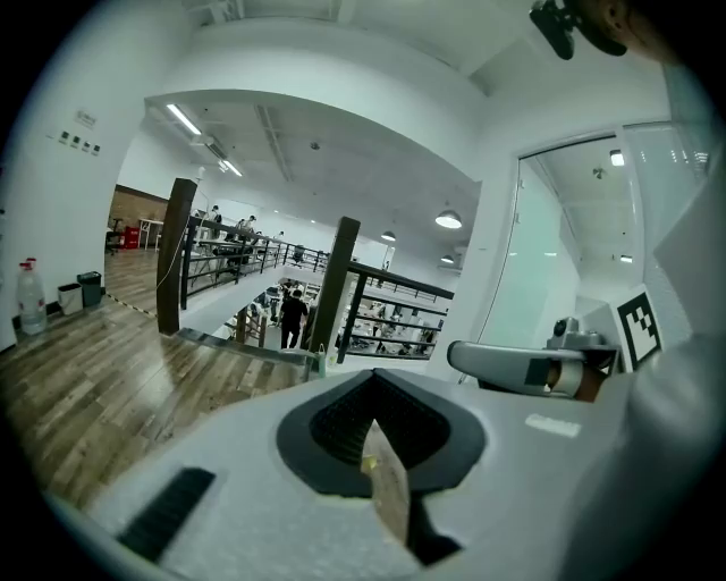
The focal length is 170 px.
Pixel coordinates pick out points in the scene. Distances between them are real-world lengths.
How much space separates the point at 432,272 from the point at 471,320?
18.281ft

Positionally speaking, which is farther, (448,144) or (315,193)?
(315,193)

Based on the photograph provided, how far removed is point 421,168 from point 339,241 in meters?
3.21

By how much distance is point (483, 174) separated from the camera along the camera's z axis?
1364 mm

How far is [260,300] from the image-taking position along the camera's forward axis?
616.7 cm

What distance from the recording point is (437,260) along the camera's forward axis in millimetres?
6440

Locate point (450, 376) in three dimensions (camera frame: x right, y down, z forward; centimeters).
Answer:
(70.0, 76.8, 129.5)

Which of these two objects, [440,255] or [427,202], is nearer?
[427,202]

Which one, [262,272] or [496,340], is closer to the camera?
[496,340]

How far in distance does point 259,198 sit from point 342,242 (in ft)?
19.05

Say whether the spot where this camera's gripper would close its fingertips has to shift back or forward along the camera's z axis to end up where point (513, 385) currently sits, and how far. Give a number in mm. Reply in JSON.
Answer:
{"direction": "back", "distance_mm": 26}

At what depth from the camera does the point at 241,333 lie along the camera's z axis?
2875mm

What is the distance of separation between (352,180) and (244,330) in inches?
189.17

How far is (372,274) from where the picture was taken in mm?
1338

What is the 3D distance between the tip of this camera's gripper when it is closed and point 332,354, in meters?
1.36

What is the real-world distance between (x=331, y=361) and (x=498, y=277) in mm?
1485

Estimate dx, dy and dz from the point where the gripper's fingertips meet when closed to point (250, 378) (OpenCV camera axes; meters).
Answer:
(-0.868, 0.609, 0.896)

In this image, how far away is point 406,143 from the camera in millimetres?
1303

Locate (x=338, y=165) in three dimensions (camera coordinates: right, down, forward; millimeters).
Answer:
(-810, -3224, 3940)

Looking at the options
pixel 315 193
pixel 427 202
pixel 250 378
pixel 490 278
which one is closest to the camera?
pixel 250 378

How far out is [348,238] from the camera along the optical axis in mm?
1209

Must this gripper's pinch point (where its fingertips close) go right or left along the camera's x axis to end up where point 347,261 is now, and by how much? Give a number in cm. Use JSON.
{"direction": "left", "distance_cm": 16.6}

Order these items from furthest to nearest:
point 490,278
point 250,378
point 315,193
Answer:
1. point 315,193
2. point 490,278
3. point 250,378

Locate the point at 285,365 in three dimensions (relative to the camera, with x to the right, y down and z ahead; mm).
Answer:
(-705, 666, 1282)

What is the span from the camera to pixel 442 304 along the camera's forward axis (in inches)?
295.79

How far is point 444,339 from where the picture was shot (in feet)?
4.85

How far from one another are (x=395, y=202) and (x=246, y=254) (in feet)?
14.69
